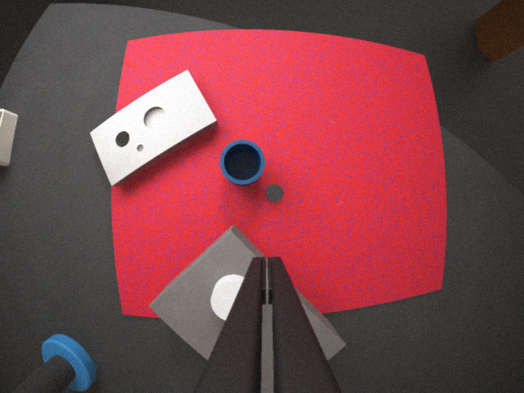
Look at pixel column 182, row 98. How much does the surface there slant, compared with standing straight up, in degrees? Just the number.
90
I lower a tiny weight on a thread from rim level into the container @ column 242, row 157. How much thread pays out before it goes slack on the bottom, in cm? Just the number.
3.5
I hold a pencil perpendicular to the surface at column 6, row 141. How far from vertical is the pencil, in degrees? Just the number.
90
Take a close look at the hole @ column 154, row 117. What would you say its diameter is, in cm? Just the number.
2.5
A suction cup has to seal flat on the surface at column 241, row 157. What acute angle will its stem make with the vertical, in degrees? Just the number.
1
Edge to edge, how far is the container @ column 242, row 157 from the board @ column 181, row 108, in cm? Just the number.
3.2
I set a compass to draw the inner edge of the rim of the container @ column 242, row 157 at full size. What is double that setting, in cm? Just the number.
3.3
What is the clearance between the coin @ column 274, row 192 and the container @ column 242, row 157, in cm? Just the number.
1.3
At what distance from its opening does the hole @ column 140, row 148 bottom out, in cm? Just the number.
0.4
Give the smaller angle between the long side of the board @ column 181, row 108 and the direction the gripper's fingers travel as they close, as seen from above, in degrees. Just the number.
30
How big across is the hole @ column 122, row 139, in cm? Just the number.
1.8
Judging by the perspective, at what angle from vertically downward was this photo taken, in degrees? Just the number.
4
